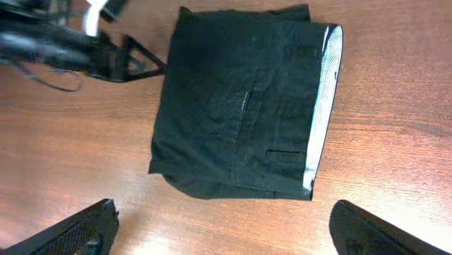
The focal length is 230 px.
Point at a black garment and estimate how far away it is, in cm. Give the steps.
Pixel: (234, 120)
Edges: (162, 93), (313, 107)
Size in pixels = sqrt((313 - 162)^2 + (107 - 93)^2) = 152 px
Physical size ≈ 26.4 cm
Depth = focal length * physical size / size in pixels = 230 * 26.4 / 152 = 39.9 cm
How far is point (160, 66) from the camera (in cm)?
35.3
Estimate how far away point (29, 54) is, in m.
0.273
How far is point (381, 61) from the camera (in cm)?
32.5
